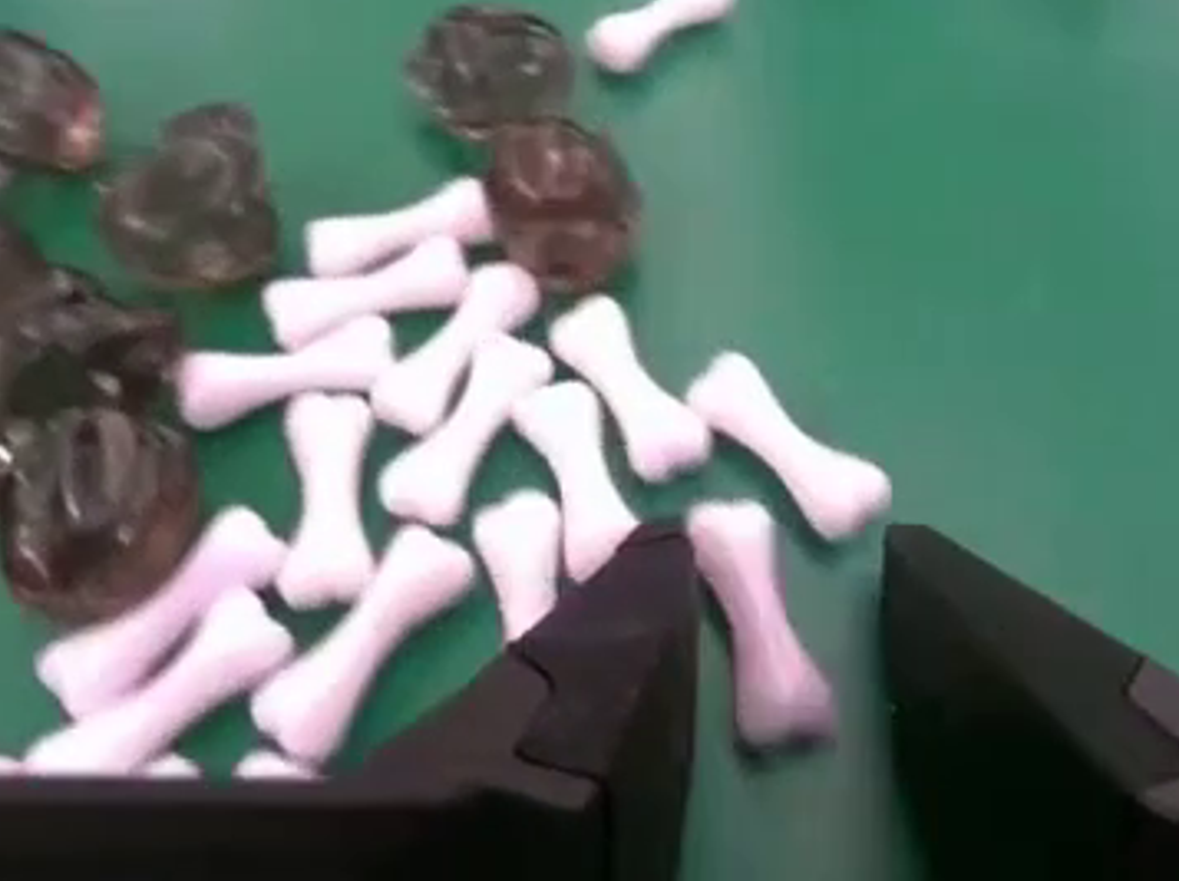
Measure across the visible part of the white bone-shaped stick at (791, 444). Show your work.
Physical span ≈ 2.5 cm
Endpoints: (710, 365), (866, 517)
Span in pixels = √((866 - 710)² + (517 - 365)²) = 218 px
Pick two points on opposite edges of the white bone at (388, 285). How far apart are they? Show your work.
Physical span ≈ 2.5 cm
Endpoints: (267, 319), (465, 265)
Span in pixels = √((465 - 267)² + (319 - 265)²) = 205 px
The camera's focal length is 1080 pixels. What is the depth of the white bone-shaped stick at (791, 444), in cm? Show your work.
Depth = focal length × physical span / span in pixels = 1080 × 2.5 / 218 = 12.4 cm
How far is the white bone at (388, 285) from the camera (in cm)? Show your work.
Depth = focal length × physical span / span in pixels = 1080 × 2.5 / 205 = 13.2 cm
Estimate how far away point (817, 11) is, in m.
0.172
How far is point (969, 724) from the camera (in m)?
0.085
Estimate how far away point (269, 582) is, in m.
0.111
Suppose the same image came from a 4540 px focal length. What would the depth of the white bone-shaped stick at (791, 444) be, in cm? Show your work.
Depth = focal length × physical span / span in pixels = 4540 × 2.5 / 218 = 52.1 cm
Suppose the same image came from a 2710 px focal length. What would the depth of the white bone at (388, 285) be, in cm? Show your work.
Depth = focal length × physical span / span in pixels = 2710 × 2.5 / 205 = 33.0 cm
